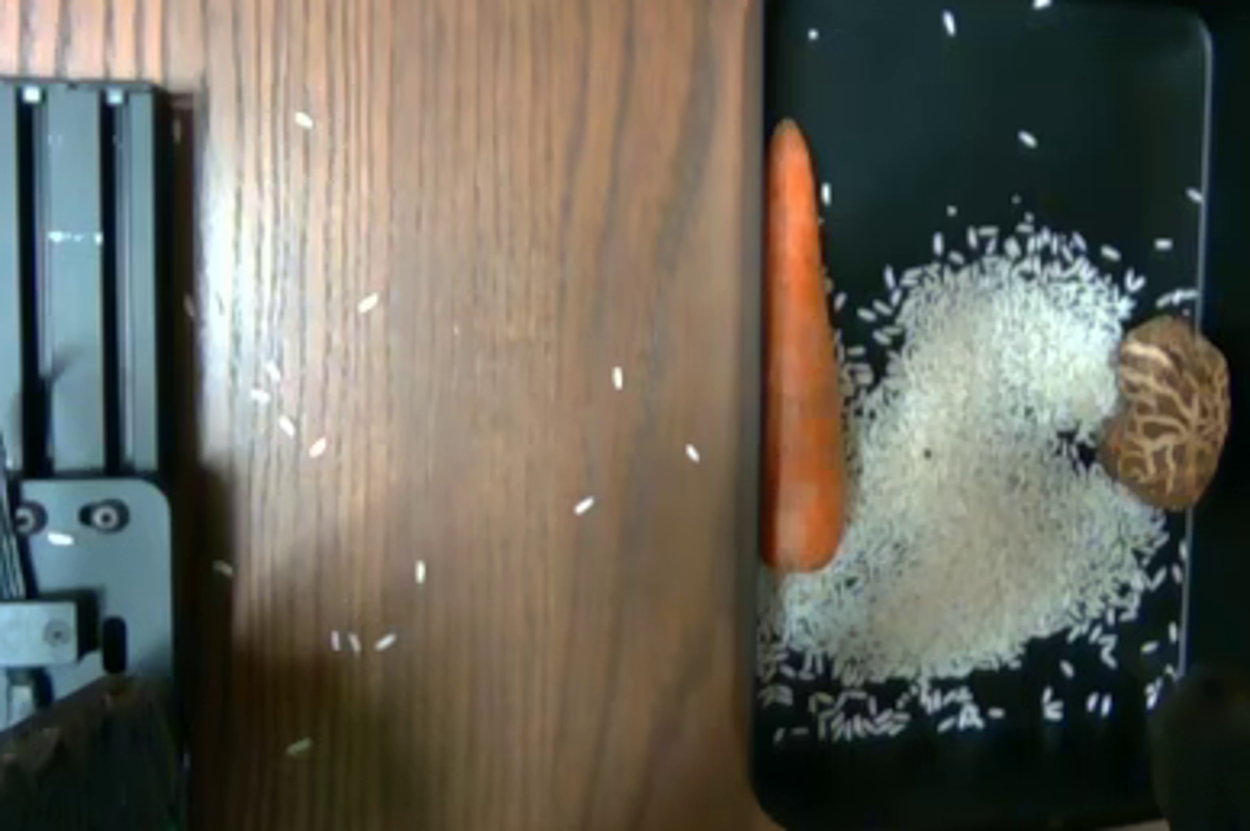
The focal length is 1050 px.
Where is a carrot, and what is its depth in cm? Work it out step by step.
Location: (803, 391)
Edges: (803, 568), (808, 146)
Apparent size = √((808 - 803)² + (568 - 146)²) = 422 px
Actual size ≈ 12.7 cm
Distance = focal length · actual size / apparent size = 1050 · 12.7 / 422 = 31.6 cm
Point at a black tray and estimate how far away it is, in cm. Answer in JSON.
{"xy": [1154, 75], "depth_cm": 35.4}
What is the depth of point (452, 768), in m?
0.32
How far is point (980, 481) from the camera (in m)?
0.35
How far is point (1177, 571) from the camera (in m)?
0.37
